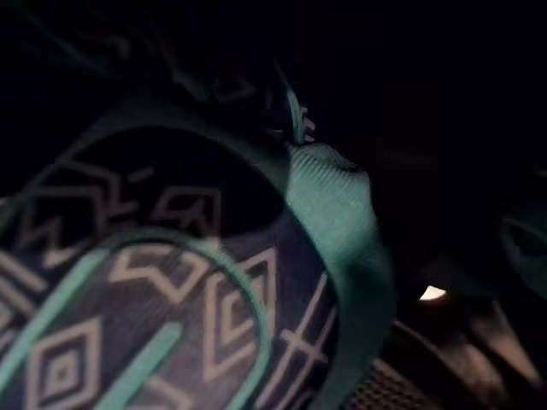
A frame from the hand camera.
camera to the dark patterned cloth near (171, 325) distance pls
Somewhere near 4.1 cm.
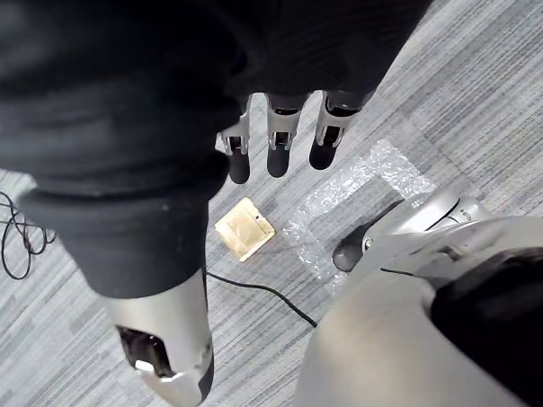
camera to the brass plate near (245, 230) distance pls
Somewhere near 59.1 cm.
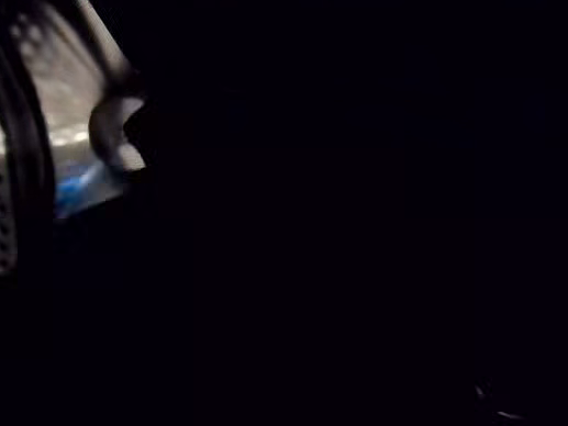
camera to the spot at pixel (102, 141) distance pls
Somewhere near 9.9 cm.
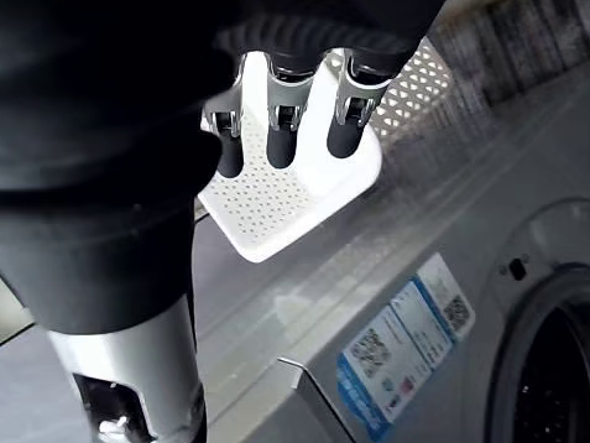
camera to the spot at pixel (490, 66) distance pls
Somewhere near 66.7 cm.
